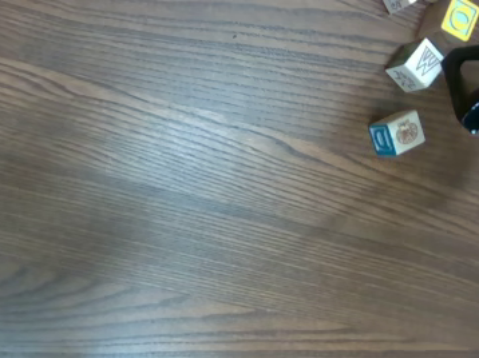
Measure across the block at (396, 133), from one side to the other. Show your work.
Real span ≈ 3.4 cm
Edge pixels: (390, 115), (403, 152)
Span in pixels = sqrt((403 - 390)^2 + (152 - 115)^2) = 39 px
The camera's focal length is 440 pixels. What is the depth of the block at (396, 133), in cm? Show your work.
Depth = focal length * real span / span in pixels = 440 * 3.4 / 39 = 38.4 cm
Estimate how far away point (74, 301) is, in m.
0.380
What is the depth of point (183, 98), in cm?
36.6
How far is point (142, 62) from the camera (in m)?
0.354
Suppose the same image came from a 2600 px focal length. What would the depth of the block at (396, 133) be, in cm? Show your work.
Depth = focal length * real span / span in pixels = 2600 * 3.4 / 39 = 226.7 cm
